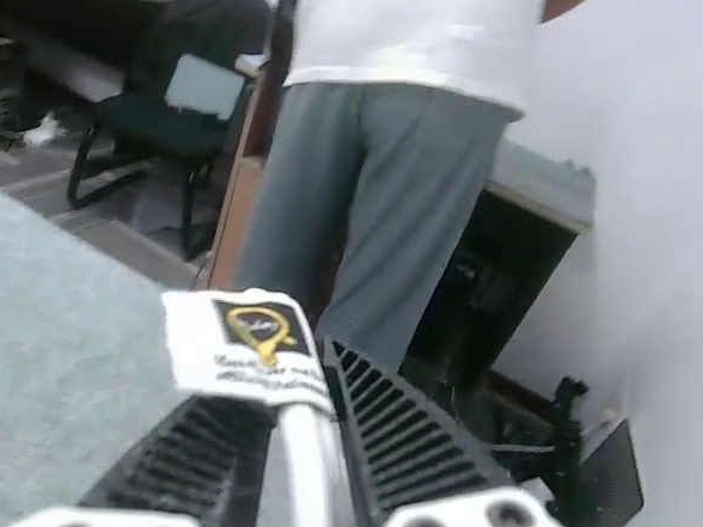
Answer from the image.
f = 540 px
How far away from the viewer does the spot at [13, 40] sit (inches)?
Somewhere near 80.0 in.
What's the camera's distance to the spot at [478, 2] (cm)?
About 74.2 cm from the camera.
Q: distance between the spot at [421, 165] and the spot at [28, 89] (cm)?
Estimated: 197.6 cm.
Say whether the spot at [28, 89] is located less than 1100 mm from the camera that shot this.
nope
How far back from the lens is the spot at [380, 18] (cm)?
I'd say 77.1 cm.
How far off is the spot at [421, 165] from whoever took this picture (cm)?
That's 83.0 cm.
